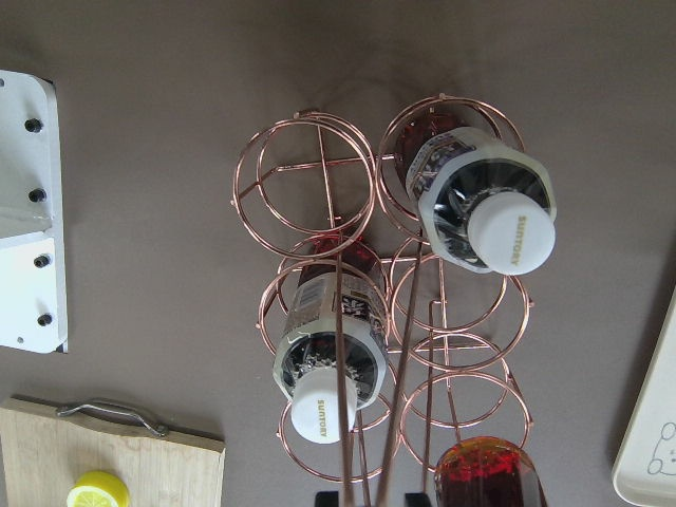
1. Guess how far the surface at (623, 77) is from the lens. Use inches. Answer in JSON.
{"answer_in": 14.3}
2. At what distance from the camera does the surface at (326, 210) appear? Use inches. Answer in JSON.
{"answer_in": 16.4}
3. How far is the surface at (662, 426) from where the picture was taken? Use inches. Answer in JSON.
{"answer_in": 17.9}
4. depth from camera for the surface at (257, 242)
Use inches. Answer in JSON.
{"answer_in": 17.0}
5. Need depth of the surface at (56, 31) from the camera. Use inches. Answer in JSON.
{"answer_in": 15.3}
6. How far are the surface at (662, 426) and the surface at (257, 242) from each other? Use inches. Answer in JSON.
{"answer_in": 16.2}
